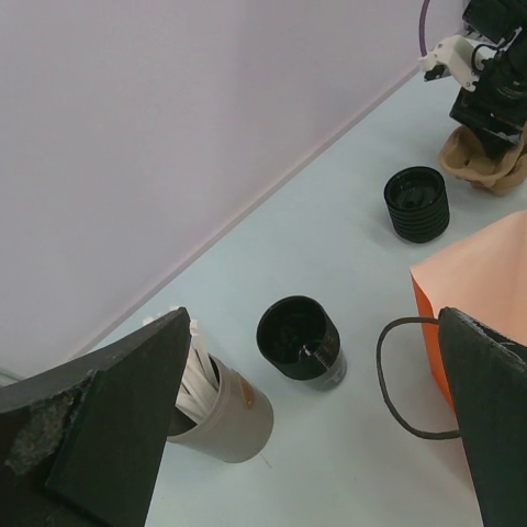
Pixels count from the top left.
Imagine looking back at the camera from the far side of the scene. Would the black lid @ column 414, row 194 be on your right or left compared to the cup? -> left
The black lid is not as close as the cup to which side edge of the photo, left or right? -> left
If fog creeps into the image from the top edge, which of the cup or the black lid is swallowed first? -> the black lid
